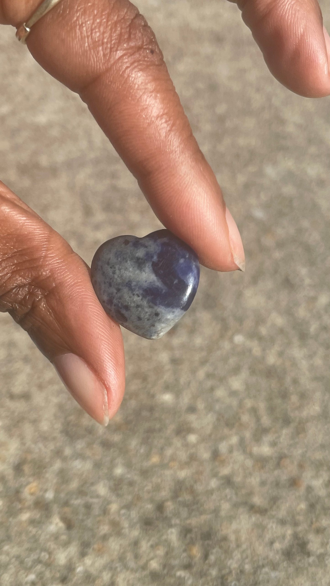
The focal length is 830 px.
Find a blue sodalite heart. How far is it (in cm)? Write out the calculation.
Position in the image: (146, 281)
Edges: (91, 271), (196, 289)
Apparent span = √((196 − 91)² + (289 − 271)²) = 107 px
Real span ≈ 2.0 cm
Depth = focal length × real span ÷ apparent span = 830 × 2.0 ÷ 107 = 15.5 cm
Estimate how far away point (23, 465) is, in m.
0.167
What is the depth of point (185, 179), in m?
0.166
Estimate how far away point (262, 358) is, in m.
0.187
